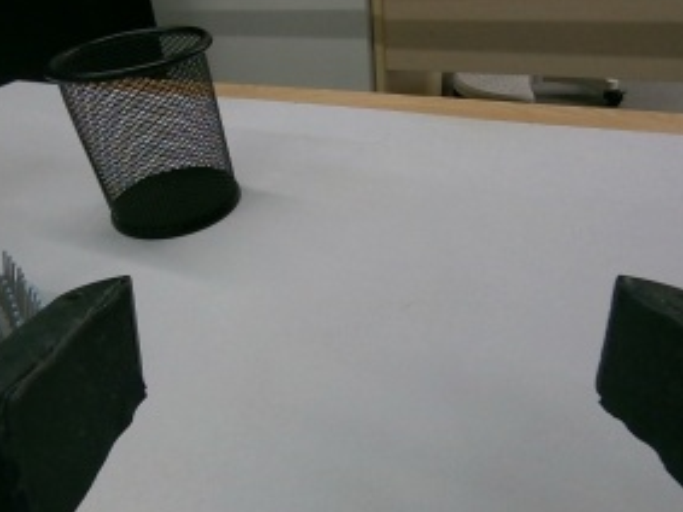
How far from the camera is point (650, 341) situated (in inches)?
3.41

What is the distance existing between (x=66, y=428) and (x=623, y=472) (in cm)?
16.4

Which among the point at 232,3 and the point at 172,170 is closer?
the point at 172,170

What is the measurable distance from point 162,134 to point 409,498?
0.694ft

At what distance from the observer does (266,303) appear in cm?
24.8

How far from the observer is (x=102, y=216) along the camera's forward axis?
33.3cm

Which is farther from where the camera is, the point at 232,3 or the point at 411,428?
the point at 232,3

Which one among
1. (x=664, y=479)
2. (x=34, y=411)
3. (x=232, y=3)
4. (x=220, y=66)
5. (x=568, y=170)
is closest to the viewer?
(x=34, y=411)

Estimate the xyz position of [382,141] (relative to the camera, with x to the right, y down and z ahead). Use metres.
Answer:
(0.030, -0.085, 0.391)

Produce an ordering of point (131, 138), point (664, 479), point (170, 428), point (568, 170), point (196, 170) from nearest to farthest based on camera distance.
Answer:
point (664, 479), point (170, 428), point (131, 138), point (196, 170), point (568, 170)

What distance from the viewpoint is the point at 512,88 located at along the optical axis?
187.6cm

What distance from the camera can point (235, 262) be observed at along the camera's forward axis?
0.278 m

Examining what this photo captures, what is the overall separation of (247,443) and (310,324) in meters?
0.064

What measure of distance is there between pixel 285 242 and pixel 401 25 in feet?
4.330

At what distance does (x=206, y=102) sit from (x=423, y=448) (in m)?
0.210

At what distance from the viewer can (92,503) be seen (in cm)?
16.9

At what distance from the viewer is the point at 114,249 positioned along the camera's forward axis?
0.981ft

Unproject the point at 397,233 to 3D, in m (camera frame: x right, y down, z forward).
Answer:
(0.030, -0.012, 0.288)

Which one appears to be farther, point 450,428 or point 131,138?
point 131,138

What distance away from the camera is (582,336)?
214mm

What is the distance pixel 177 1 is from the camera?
64.83 inches

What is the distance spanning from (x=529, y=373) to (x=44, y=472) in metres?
0.175

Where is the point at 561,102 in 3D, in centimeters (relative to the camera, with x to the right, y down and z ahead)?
(79.7, -55.7, 194.0)
